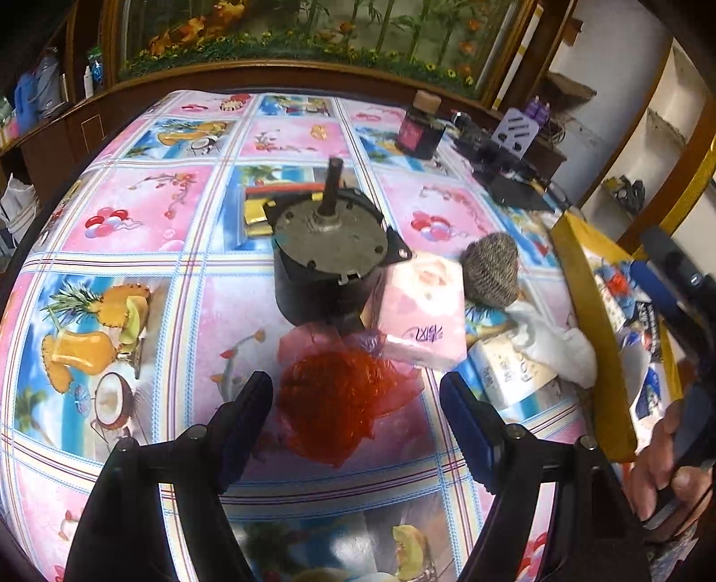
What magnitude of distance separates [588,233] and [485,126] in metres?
1.20

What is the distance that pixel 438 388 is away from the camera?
155mm

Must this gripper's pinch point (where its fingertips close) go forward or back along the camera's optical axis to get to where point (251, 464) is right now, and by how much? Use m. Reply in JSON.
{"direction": "back", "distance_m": 0.021}

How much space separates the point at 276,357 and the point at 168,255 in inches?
4.37

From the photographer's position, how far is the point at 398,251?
130mm

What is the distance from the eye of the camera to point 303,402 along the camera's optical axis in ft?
0.37

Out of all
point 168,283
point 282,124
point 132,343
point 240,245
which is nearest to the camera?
point 132,343

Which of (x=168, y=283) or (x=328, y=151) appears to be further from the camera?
(x=328, y=151)

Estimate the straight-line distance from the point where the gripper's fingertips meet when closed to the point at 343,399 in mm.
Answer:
20

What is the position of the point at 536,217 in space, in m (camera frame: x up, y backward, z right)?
(0.126, -0.337, 0.272)

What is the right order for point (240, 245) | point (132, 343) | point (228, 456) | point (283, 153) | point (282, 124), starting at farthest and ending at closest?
point (282, 124)
point (283, 153)
point (240, 245)
point (132, 343)
point (228, 456)

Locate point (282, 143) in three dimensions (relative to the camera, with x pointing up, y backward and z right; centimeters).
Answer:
(18.9, -28.1, -8.8)

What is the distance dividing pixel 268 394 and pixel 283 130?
334 mm

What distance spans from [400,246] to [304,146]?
0.23m

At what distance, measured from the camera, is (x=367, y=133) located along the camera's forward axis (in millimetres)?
344

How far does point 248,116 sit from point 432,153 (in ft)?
0.90

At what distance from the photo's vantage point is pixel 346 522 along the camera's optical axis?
10.3 centimetres

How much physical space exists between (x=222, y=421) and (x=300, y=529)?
2.99 inches

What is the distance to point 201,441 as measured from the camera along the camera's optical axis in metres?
0.07

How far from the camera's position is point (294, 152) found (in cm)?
27.0

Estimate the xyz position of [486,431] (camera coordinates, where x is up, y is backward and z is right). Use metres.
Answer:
(-0.041, -0.072, 0.041)

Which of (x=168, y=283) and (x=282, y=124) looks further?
(x=282, y=124)

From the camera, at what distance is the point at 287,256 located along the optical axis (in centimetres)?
11.6

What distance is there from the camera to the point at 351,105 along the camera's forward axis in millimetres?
418

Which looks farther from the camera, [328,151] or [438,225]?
[328,151]

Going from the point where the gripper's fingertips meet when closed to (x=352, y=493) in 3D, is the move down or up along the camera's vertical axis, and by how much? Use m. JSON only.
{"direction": "down", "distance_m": 0.061}

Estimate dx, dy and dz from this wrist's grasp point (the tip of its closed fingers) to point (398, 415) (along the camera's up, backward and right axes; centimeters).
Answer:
(-2.8, -1.1, 2.3)
